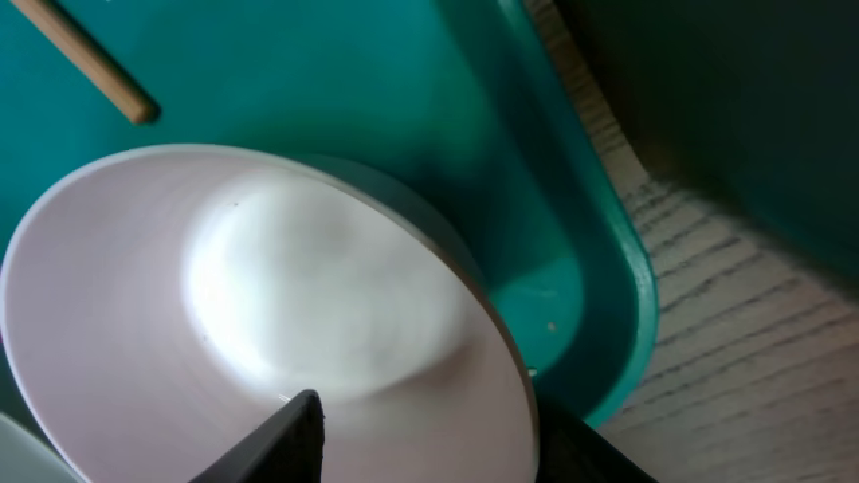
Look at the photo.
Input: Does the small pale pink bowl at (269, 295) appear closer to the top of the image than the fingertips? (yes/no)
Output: Yes.
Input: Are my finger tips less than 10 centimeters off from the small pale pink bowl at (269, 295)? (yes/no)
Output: Yes.
